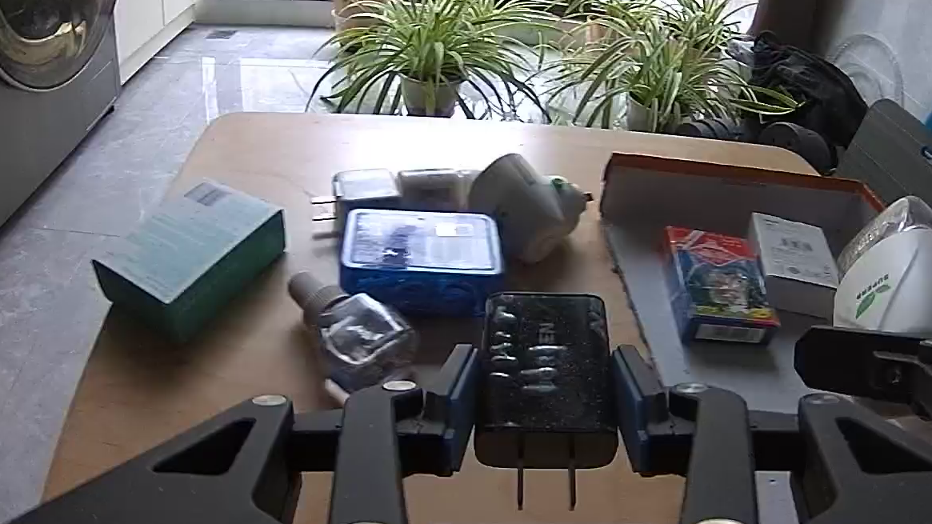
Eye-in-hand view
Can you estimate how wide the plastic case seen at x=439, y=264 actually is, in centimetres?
about 8.5 cm

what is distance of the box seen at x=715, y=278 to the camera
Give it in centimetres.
about 35.5 cm

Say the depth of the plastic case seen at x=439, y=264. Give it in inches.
about 12.1 in

